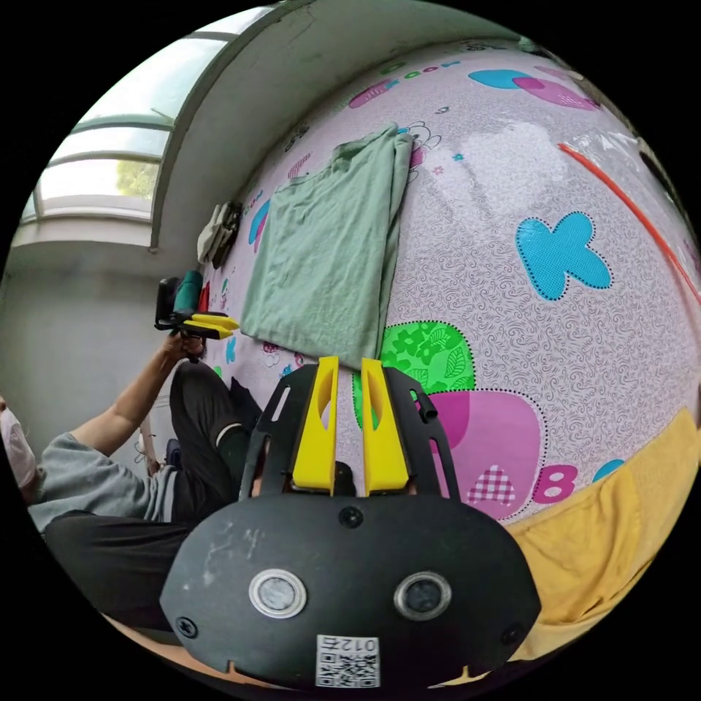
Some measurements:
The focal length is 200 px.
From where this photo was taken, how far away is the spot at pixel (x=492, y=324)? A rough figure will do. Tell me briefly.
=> Depth: 155 millimeters.
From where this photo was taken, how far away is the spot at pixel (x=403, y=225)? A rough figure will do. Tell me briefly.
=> Depth: 214 millimeters.
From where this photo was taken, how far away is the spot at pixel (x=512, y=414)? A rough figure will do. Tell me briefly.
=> Depth: 141 millimeters.
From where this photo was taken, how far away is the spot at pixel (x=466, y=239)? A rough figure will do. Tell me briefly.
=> Depth: 167 millimeters.
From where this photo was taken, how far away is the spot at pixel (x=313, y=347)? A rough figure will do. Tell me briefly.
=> Depth: 287 millimeters.
